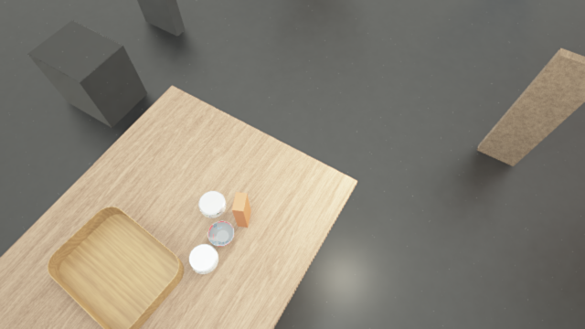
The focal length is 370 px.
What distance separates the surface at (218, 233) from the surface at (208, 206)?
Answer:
roughly 9.0 cm
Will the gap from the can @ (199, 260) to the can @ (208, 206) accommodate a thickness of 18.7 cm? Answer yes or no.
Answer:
no
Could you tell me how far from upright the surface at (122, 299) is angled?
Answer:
roughly 90 degrees
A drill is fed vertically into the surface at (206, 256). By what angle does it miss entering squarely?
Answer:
roughly 0 degrees
